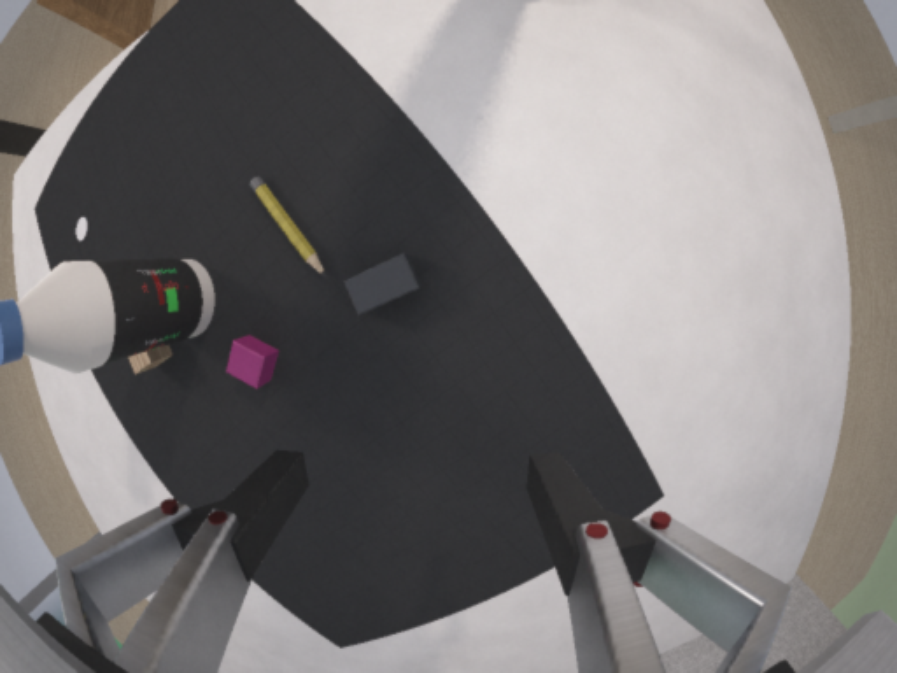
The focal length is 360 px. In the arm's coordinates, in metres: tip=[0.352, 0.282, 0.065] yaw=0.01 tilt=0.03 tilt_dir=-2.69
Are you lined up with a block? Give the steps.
Block: pixel (382, 284)
Spot straight below the gripper: (438, 360)
Gap right in the image ≈ -0.030 m
Gap up in the image ≈ 0.051 m
Image right, in the arm's axes = (cos(yaw), sin(yaw)) = (cos(0.01), sin(0.01)) = (1.000, 0.010)
Image up, in the arm's axes = (-sin(yaw), cos(yaw)) = (-0.010, 1.000)
Move = gap right × image right + gap up × image up = -0.030 × (1.000, 0.010) + 0.051 × (-0.010, 1.000) = (-0.031, 0.051) m
New position = tip + move = (0.352, 0.282) + (-0.031, 0.051) = (0.321, 0.333) m
Distance to move = √((-0.031)² + 0.051²) = 0.060 m
Lined up (within 0.02 m)? 0.060 ≥ 0.02, so no
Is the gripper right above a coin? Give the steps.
Coin: pixel (81, 228)
Spot straight below the gripper: (438, 360)
Gap right in the image ≈ -0.368 m
Gap up in the image ≈ 0.129 m
Image right, in the arm's axes = (cos(yaw), sin(yaw)) = (cos(0.01), sin(0.01)) = (1.000, 0.010)
Image up, in the arm's axes = (-sin(yaw), cos(yaw)) = (-0.010, 1.000)
Move = gap right × image right + gap up × image up = -0.368 × (1.000, 0.010) + 0.129 × (-0.010, 1.000) = (-0.369, 0.125) m
New position = tip + move = (0.352, 0.282) + (-0.369, 0.125) = (-0.017, 0.407) m
Distance to move = √((-0.369)² + 0.125²) = 0.390 m
Lined up (within 0.02 m)? 0.390 ≥ 0.02, so no
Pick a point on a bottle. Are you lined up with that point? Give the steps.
Bottle: pixel (105, 312)
Spot straight below the gripper: (438, 360)
Gap right in the image ≈ -0.169 m
Gap up in the image ≈ 0.048 m
Image right, in the arm's axes = (cos(yaw), sin(yaw)) = (cos(0.01), sin(0.01)) = (1.000, 0.010)
Image up, in the arm's axes = (-sin(yaw), cos(yaw)) = (-0.010, 1.000)
Move = gap right × image right + gap up × image up = -0.169 × (1.000, 0.010) + 0.048 × (-0.010, 1.000) = (-0.169, 0.046) m
New position = tip + move = (0.352, 0.282) + (-0.169, 0.046) = (0.183, 0.328) m
Distance to move = √((-0.169)² + 0.046²) = 0.175 m
Lined up (within 0.02 m)? 0.175 ≥ 0.02, so no
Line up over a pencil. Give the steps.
Pencil: pixel (286, 223)
Spot straight below the gripper: (438, 360)
Gap right in the image ≈ -0.099 m
Gap up in the image ≈ 0.094 m
Image right, in the arm's axes = (cos(yaw), sin(yaw)) = (cos(0.01), sin(0.01)) = (1.000, 0.010)
Image up, in the arm's axes = (-sin(yaw), cos(yaw)) = (-0.010, 1.000)
Move = gap right × image right + gap up × image up = -0.099 × (1.000, 0.010) + 0.094 × (-0.010, 1.000) = (-0.100, 0.093) m
New position = tip + move = (0.352, 0.282) + (-0.100, 0.093) = (0.252, 0.375) m
Distance to move = √((-0.100)² + 0.093²) = 0.137 m
Lined up already (within 0.02 m)? 0.137 ≥ 0.02, so no
